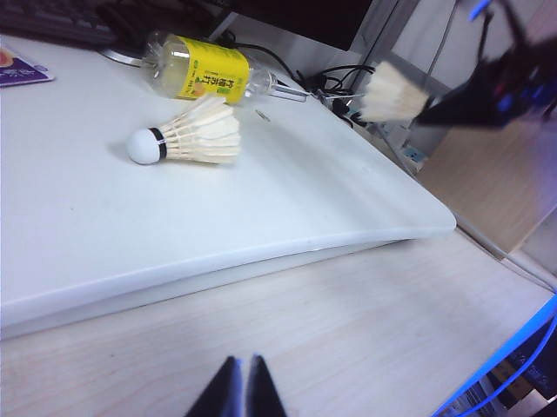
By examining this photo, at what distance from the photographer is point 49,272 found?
0.673ft

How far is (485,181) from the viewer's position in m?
0.647

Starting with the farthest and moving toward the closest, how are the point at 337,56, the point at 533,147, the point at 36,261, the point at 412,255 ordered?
the point at 337,56 > the point at 533,147 > the point at 412,255 > the point at 36,261

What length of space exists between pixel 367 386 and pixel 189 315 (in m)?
0.153

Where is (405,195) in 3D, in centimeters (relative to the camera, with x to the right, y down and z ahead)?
(15.8, -1.8, 52.3)

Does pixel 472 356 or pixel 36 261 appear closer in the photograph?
pixel 36 261

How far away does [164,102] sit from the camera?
0.424 m

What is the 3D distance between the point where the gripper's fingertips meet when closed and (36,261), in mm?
165

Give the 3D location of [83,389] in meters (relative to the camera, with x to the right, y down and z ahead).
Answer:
(-0.114, 0.102, 0.224)

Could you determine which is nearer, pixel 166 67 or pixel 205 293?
pixel 205 293

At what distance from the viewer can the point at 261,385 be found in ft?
0.283

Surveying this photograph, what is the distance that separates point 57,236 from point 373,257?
13.74 inches

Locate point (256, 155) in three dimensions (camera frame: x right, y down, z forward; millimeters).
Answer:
(-32, -58, 421)

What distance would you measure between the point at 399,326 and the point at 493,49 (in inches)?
24.39

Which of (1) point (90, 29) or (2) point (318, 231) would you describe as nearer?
(2) point (318, 231)

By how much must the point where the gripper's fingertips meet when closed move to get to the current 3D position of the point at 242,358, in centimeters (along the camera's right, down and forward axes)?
(-2.2, 7.0, 19.1)

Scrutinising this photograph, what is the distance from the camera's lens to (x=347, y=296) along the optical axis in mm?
396

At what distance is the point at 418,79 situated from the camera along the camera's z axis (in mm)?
860

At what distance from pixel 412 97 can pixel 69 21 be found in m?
0.366

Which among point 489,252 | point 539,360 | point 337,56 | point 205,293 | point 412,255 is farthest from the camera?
point 539,360

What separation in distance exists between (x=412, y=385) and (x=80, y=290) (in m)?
0.276

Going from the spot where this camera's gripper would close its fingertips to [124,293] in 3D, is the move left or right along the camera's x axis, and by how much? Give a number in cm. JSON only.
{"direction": "left", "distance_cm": 8.4}

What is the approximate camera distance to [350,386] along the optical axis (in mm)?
310

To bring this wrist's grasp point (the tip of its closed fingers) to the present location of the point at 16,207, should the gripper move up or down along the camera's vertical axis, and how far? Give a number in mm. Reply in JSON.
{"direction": "up", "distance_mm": 39}

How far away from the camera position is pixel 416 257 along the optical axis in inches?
20.76

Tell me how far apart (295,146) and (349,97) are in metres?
0.382

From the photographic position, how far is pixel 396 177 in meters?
0.567
